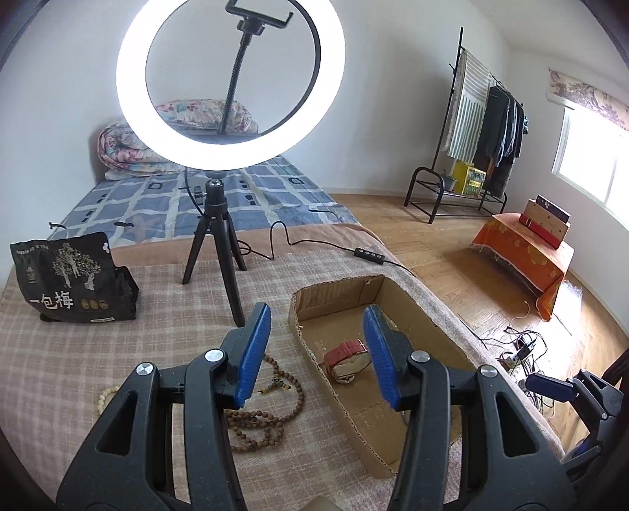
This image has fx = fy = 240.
Find the difference in distance from the camera, the surface at (316, 305) versus the surface at (333, 48). Report lengths in inches. 5.4 in.
Estimate how far from the lens the surface at (479, 153) is. Report lengths in inches. 72.1 in.
The surface at (437, 164) is further than the surface at (281, 283) by how much? Report lengths in inches. 55.1 in.
i need the depth for the surface at (267, 359)
Report lengths in inches. 11.2 in.
